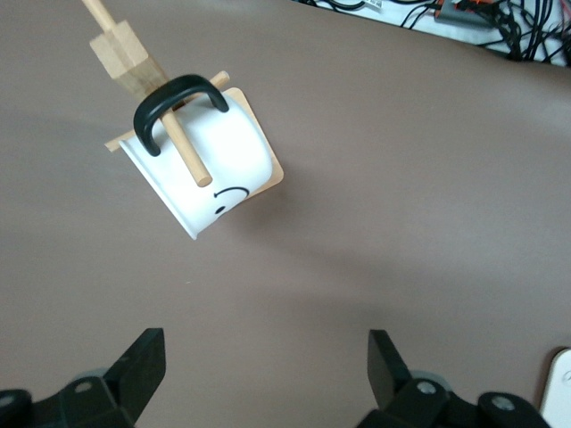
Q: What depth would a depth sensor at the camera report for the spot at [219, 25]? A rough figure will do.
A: About 539 mm
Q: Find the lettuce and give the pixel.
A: The camera can't see the lettuce from here.
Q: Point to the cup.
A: [215, 164]
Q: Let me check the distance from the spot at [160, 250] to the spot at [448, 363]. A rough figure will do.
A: About 489 mm
